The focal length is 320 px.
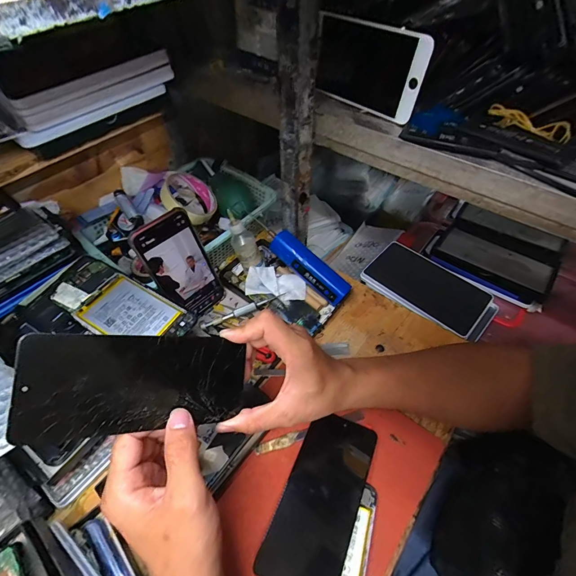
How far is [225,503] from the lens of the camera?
1.063ft

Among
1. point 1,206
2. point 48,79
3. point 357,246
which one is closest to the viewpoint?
point 1,206

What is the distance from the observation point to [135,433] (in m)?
0.248

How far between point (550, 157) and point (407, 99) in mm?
136

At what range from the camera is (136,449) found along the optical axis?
0.244 metres

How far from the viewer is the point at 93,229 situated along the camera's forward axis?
1.619ft

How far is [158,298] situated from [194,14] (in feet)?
1.163

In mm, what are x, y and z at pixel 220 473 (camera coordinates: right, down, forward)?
(-70, 192, 334)

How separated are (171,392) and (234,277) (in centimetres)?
25.3

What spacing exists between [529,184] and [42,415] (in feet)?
1.361

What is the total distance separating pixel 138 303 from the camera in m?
0.368

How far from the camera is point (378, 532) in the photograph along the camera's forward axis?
308mm

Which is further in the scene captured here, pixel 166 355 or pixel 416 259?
pixel 416 259

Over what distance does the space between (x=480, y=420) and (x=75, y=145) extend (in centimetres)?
53.5

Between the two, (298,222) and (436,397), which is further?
(298,222)

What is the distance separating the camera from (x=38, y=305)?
0.369m

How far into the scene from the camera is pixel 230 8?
0.379 m

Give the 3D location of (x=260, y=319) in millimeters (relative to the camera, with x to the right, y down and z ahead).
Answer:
(-24, 27, 275)

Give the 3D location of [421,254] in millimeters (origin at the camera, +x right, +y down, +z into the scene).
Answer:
(227, -58, 549)

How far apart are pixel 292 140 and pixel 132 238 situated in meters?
0.213

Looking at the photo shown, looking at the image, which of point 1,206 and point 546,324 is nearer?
point 1,206

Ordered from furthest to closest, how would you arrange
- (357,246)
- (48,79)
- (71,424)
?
1. (357,246)
2. (48,79)
3. (71,424)

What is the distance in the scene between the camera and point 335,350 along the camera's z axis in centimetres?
43.0
